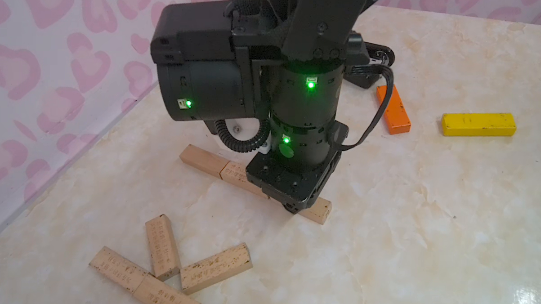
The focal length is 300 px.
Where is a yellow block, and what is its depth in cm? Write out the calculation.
Pixel: (460, 123)
Edges: (442, 124), (515, 124)
Size in the image = 515 − 442 = 73 px
Actual size ≈ 9.4 cm
Distance from the camera = focal length × actual size ÷ size in the image = 300 × 9.4 ÷ 73 = 38.6 cm
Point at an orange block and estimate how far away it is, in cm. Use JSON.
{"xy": [397, 119], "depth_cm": 42.8}
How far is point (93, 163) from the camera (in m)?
0.458
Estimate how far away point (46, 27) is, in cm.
42.2
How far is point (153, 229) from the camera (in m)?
0.364
